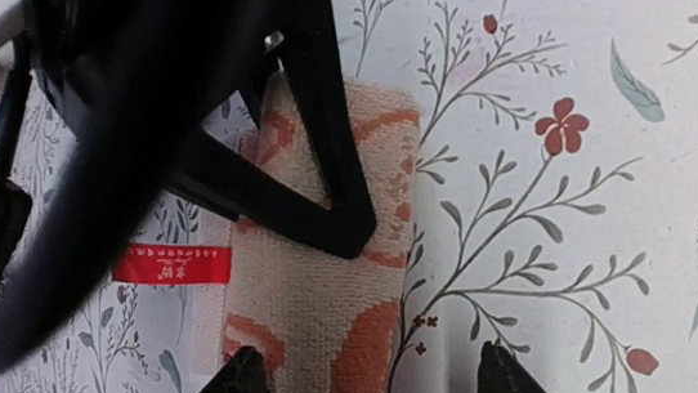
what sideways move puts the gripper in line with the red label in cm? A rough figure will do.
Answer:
Left by 8 centimeters.
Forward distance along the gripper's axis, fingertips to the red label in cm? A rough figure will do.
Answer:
5 centimeters.
